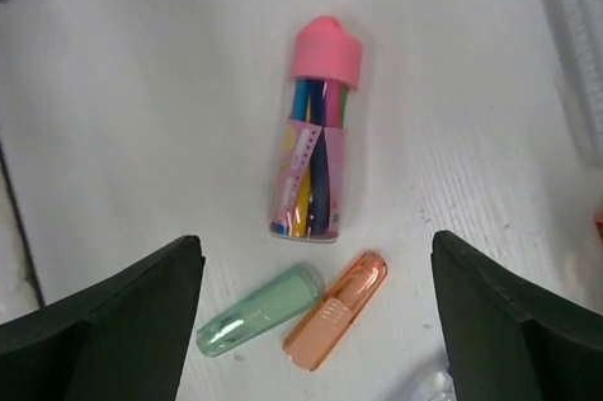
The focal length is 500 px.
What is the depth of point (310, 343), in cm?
31.2
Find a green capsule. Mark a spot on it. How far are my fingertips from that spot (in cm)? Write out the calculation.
Where the fingertips would meet: pixel (316, 245), depth ~ 14.9 cm
Green capsule: pixel (259, 311), depth ~ 31.4 cm
Forward = object depth - fingertip depth = 31.4 - 14.9 = 16.5 cm
Right of the fingertips ~ -4.1 cm
Down from the fingertips ~ 6.3 cm
Total distance = sqrt(forward**2 + right**2 + down**2) = sqrt(16.5**2 + (-4.1)**2 + 6.3**2) = 18.1 cm
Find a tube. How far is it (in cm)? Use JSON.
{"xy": [311, 132], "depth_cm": 28.8}
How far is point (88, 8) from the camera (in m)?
0.335
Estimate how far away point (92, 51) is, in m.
0.334
